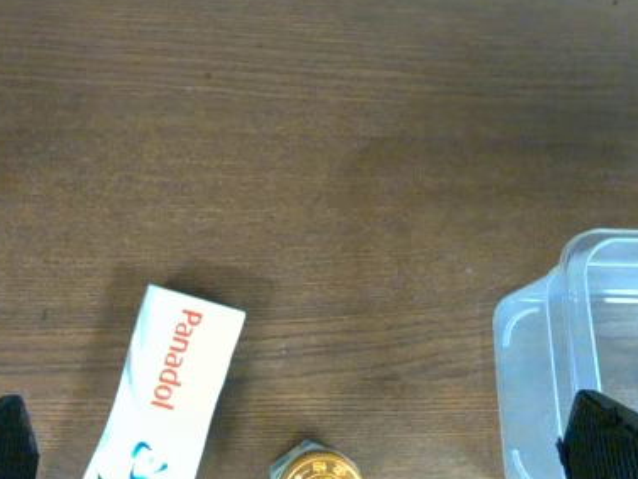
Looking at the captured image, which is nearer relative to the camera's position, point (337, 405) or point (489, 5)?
point (337, 405)

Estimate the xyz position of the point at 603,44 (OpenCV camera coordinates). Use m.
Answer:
(0.200, -0.137, 0.386)

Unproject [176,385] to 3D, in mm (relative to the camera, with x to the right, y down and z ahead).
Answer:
(-66, 67, 254)

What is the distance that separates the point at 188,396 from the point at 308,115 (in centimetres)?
18.0

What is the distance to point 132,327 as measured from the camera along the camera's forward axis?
0.289 m

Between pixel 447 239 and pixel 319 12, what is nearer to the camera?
pixel 447 239

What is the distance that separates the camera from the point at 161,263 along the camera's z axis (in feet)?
0.988

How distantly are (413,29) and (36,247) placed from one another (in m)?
0.273

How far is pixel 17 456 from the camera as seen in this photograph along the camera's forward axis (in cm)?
9.0

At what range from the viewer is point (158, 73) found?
0.335 meters

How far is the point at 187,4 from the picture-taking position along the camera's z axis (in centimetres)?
35.3

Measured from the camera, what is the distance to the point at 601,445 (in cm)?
8.6

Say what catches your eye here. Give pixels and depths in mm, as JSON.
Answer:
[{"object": "Panadol box", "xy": [163, 412], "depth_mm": 250}]

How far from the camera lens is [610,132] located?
365 mm

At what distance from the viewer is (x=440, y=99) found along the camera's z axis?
0.356m

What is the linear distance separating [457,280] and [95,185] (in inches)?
8.46

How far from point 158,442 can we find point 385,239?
0.532 feet

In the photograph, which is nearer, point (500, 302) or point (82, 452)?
point (82, 452)
